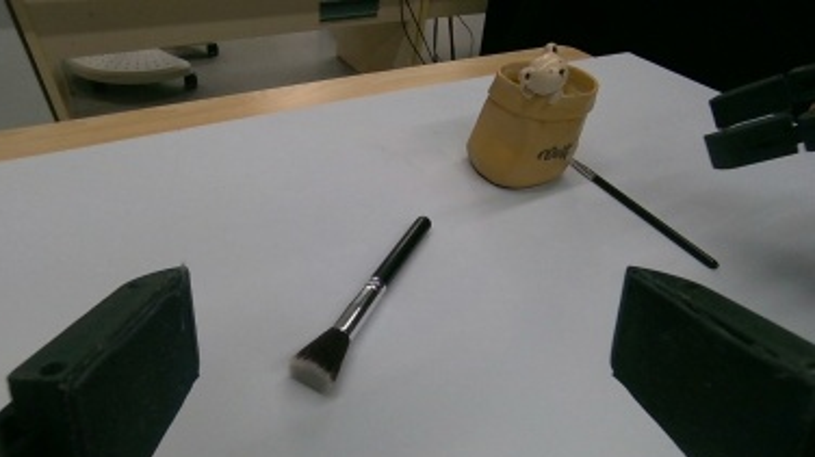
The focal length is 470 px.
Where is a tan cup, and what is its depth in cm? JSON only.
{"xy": [523, 141], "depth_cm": 34.6}
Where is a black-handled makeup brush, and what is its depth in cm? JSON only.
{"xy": [315, 364], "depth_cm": 22.5}
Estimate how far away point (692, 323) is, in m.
0.073
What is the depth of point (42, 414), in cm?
5.7
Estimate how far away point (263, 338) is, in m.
0.253
